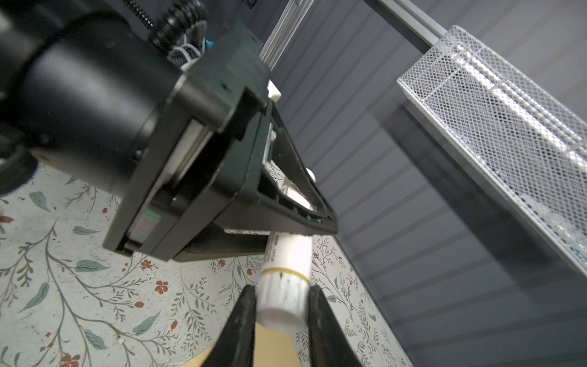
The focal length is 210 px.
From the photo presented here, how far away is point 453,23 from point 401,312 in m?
0.63

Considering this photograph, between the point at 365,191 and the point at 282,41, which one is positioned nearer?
the point at 365,191

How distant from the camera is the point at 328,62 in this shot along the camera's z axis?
0.61 m

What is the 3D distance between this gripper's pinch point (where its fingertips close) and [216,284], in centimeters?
27.3

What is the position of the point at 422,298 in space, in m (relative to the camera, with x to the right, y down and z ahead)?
(0.334, 0.267, 0.491)

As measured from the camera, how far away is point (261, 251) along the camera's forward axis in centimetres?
12.2

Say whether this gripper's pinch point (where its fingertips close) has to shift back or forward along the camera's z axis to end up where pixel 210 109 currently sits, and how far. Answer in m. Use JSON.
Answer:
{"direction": "back", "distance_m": 0.045}

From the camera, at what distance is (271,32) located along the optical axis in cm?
67.8

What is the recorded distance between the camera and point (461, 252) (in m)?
0.44

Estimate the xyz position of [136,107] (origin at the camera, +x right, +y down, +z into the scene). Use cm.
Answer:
(-4.7, -2.1, 6.6)

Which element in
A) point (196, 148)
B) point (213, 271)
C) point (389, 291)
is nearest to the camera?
point (196, 148)

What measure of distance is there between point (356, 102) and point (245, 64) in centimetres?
56.3

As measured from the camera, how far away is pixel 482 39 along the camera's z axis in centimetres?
40.1

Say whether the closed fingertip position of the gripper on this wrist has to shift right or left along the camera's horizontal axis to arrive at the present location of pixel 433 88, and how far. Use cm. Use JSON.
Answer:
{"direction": "right", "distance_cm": 26.2}

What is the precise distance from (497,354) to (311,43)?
2.742 feet

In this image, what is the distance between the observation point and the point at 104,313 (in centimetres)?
23.3

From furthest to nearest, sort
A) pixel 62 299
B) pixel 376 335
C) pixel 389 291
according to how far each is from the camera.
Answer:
pixel 389 291 → pixel 376 335 → pixel 62 299

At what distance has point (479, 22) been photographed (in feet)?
1.32

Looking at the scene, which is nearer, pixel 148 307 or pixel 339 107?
pixel 148 307

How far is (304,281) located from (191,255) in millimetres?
54

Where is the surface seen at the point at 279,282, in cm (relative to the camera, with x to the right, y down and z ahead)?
(-0.1, 4.2, 8.9)

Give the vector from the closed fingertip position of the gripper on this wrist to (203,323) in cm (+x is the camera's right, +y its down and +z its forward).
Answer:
(-10.9, 13.7, 19.0)

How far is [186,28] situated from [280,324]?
126 mm

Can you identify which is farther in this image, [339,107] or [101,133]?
[339,107]

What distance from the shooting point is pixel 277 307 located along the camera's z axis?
0.270 ft

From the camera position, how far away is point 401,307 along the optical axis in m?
0.52

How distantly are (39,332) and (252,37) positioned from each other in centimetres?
31.8
